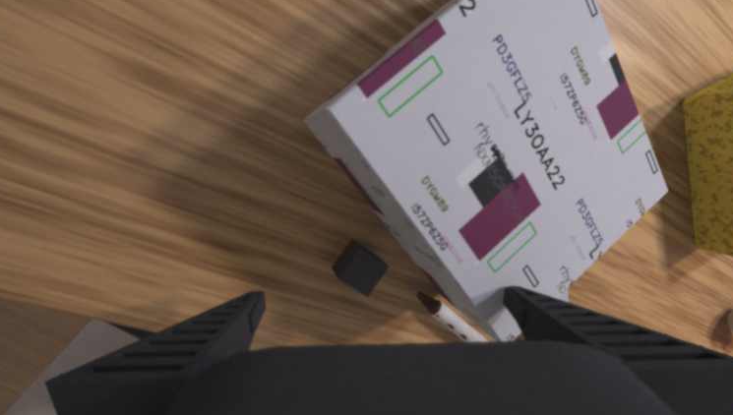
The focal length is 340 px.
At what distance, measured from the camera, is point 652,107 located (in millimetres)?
216

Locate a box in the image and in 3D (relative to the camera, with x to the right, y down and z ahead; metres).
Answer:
(498,144), at (0.047, -0.022, 0.122)

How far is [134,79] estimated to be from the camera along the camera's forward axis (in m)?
0.131

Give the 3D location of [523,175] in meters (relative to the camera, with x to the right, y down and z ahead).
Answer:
(0.059, -0.012, 0.128)

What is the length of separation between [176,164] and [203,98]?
0.096 ft

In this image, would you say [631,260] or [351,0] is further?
[631,260]

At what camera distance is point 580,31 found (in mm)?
124

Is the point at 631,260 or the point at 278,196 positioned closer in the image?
the point at 278,196

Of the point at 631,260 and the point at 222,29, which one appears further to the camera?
the point at 631,260

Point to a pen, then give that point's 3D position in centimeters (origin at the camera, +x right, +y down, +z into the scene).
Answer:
(449, 319), at (4.5, 6.2, 18.6)

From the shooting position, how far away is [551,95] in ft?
0.411

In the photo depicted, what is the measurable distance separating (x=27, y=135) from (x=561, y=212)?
0.673ft

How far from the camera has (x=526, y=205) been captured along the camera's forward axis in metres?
0.131

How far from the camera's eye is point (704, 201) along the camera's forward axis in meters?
0.232

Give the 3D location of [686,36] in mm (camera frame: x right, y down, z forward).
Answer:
(195, -104, 213)

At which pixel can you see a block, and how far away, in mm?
(359, 267), 155 mm

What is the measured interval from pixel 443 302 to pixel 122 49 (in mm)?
189

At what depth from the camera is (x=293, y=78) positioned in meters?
0.149

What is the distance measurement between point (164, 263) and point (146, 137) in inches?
2.10

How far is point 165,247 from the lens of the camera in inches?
5.70
